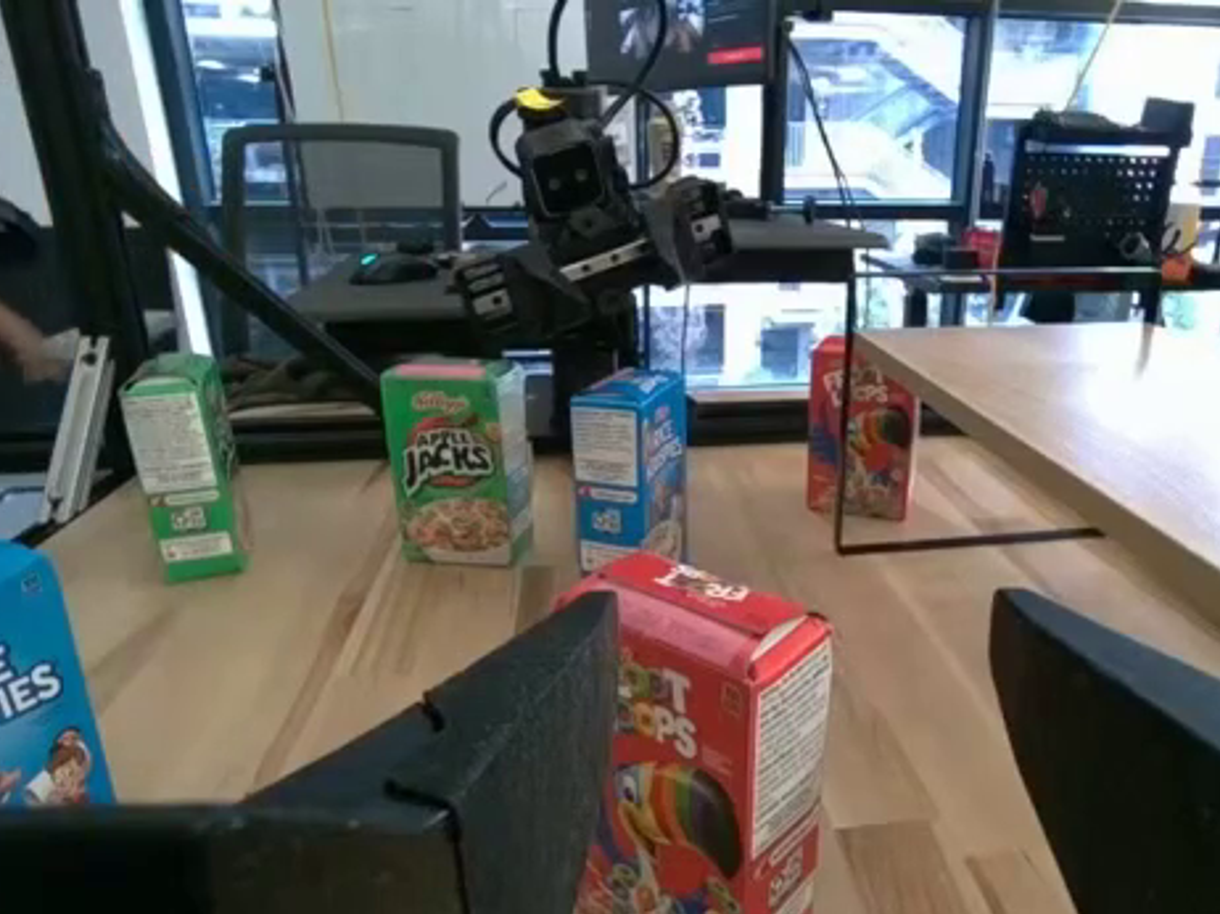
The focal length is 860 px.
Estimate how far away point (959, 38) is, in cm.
341.1
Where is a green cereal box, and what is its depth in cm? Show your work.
Pixel: (458, 434)
Edges: (451, 360), (468, 563)
Span in the image = sqrt((468 - 451)^2 + (563 - 360)^2) = 204 px
Physical span ≈ 12.7 cm
Distance from the camera = focal length * physical span / span in the image = 860 * 12.7 / 204 = 53.5 cm
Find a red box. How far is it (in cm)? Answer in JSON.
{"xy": [703, 854], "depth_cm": 24.6}
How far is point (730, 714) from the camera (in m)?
0.225
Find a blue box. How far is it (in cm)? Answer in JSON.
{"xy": [627, 410], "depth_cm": 44.9}
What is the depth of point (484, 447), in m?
0.512
